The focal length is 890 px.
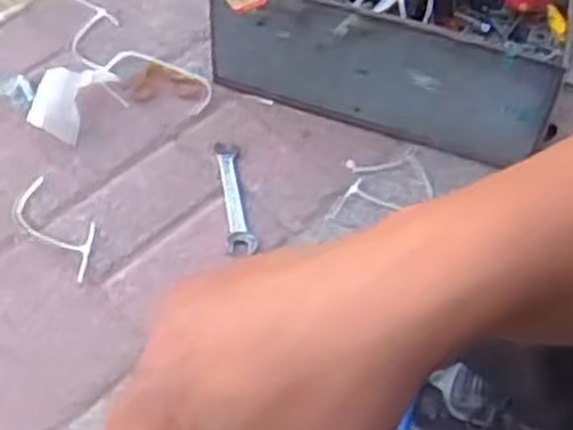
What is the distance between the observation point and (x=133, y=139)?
105.3 centimetres

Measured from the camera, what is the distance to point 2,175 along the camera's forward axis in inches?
39.79

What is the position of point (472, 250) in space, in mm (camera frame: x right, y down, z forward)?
(61, 12, 295)

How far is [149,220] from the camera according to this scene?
97.1 cm

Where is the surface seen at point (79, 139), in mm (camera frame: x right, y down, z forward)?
(-242, -88, 1031)

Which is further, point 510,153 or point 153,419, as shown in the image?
point 510,153

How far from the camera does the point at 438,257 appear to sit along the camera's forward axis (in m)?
0.295

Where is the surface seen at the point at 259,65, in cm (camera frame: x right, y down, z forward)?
(-3.3, -17.8, 105.3)

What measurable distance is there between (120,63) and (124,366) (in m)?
0.400

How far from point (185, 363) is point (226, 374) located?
1.5 centimetres

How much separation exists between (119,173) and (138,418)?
725 mm

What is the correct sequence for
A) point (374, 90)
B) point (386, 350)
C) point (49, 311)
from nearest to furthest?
1. point (386, 350)
2. point (49, 311)
3. point (374, 90)

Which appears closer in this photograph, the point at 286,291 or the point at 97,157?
the point at 286,291

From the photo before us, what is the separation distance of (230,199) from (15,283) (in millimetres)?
248

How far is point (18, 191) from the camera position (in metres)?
0.991

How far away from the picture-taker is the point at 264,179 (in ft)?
3.346

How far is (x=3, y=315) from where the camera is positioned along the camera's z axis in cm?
90.4

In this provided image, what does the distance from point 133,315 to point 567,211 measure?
654mm

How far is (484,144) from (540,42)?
0.195 meters

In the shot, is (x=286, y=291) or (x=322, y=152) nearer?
(x=286, y=291)

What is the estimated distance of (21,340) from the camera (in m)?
0.890

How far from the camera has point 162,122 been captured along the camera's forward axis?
106.9 centimetres

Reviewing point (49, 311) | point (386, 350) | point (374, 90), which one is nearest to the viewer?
point (386, 350)
